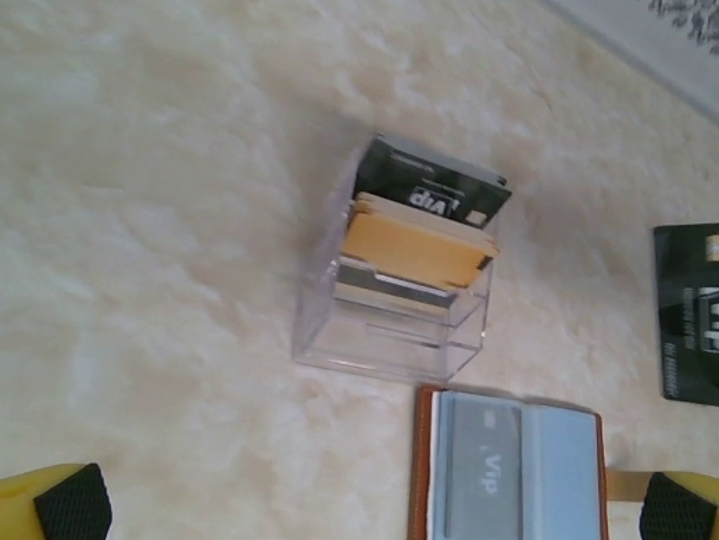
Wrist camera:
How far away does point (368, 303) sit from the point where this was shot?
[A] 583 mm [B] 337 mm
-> B
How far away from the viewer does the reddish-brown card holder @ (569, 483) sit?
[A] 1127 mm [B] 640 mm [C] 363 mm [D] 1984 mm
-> C
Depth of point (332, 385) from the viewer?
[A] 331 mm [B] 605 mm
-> A
